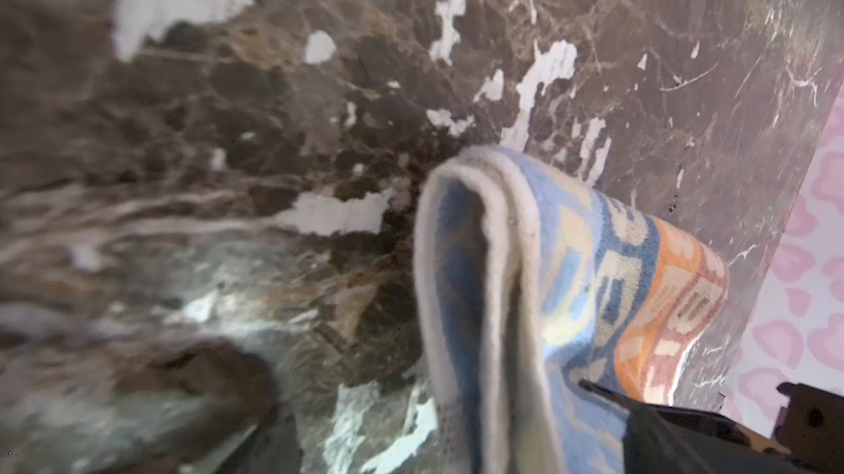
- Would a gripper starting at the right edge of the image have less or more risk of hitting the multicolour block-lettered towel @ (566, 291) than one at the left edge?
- More
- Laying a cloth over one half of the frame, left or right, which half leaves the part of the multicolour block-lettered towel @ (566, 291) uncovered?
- Left
